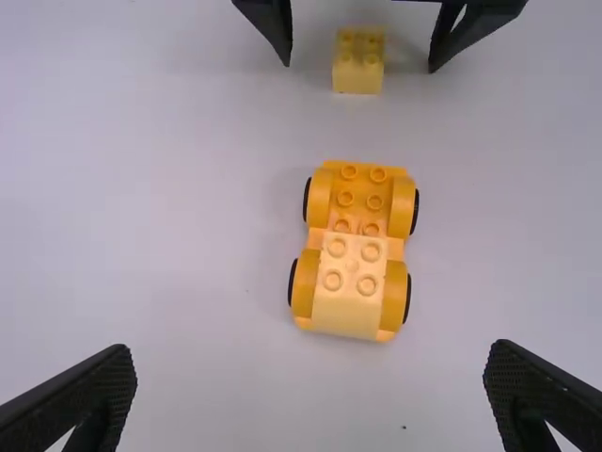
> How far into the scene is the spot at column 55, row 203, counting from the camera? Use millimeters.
In camera coordinates, the spot at column 55, row 203 has a depth of 239 mm.
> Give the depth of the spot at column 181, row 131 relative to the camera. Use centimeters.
The spot at column 181, row 131 appears at a camera distance of 24.8 cm.
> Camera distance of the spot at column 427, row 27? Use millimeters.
In this image, the depth of the spot at column 427, row 27 is roughly 258 mm.
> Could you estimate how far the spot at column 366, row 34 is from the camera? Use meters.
From where the picture was taken, the spot at column 366, row 34 is about 0.234 m away.
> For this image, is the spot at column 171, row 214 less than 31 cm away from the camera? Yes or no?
Yes
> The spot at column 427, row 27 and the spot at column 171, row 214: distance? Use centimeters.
The segment joining the spot at column 427, row 27 and the spot at column 171, row 214 has a length of 21.8 cm.
